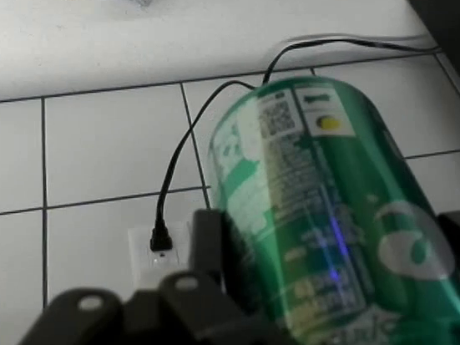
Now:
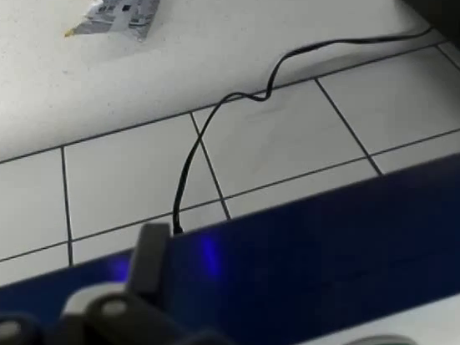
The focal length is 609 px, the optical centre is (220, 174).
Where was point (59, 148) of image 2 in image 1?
[40, 99]
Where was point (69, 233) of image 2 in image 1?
[45, 199]
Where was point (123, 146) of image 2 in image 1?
[108, 110]
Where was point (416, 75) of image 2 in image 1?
[412, 85]
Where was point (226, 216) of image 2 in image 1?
[206, 205]
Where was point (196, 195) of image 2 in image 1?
[182, 179]
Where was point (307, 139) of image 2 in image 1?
hidden
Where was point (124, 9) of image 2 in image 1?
out of view
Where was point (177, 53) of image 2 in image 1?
[179, 25]
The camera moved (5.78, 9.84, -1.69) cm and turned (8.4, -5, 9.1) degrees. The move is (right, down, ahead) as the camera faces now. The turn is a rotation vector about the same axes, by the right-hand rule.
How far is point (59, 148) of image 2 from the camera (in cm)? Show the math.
Match in image 1: (40, 99)
Lens distortion: small
Without the rotation = (40, 99) rotated by (-8.4, 5, -9.1) degrees = (95, 213)
Parallax in y = 213 − 148 = 65 px
Pixels from centre = 213 − 174 = 39 px
Depth = (focal length × move down − pixels from centre × move ahead) ÷ parallax = (609 × 9.84 − 39 × (-1.69)) ÷ 65 = (5992.56 − (-65.91)) ÷ 65 = 6058.47 ÷ 65 = 93.2 cm
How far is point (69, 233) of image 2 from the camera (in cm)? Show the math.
Match in image 1: (45, 199)
Lens distortion: small
Without the rotation = (45, 199) rotated by (-8.4, 5, -9.1) degrees = (111, 311)
Parallax in y = 311 − 233 = 78 px
Pixels from centre = 311 − 174 = 137 px
Depth = (focal length × move down − pixels from centre × move ahead) ÷ parallax = (609 × 9.84 − 137 × (-1.69)) ÷ 78 = (5992.56 − (-231.53)) ÷ 78 = 6224.09 ÷ 78 = 79.8 cm
